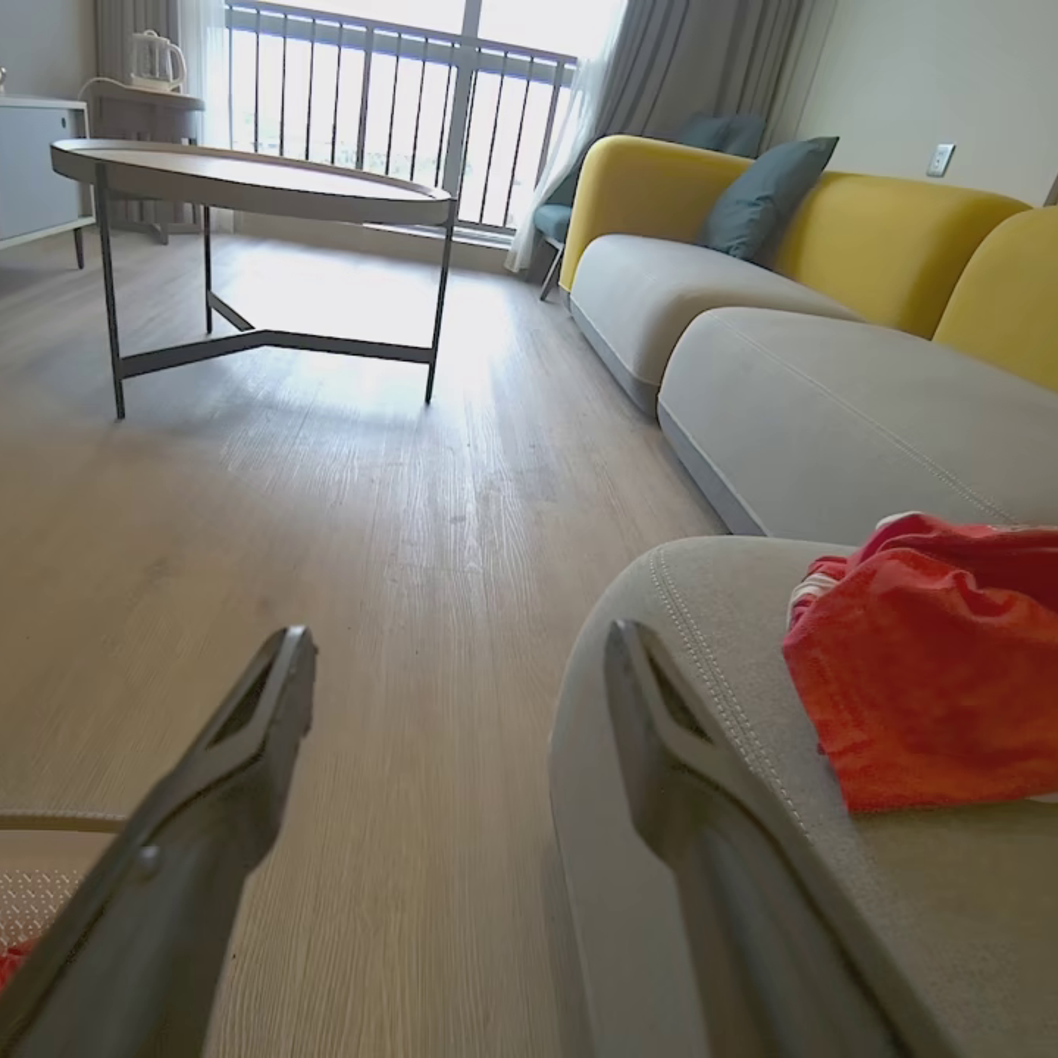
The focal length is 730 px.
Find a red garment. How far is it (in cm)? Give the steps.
Position in the image: (969, 678)
Endpoints: (977, 524), (997, 801)
Apparent size = √((997 − 977)² + (801 − 524)²) = 278 px
Physical size ≈ 11.3 cm
Depth = focal length × physical size / apparent size = 730 × 11.3 / 278 = 29.7 cm
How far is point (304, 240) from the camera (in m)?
3.50
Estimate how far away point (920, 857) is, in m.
0.29
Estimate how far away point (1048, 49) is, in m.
1.86
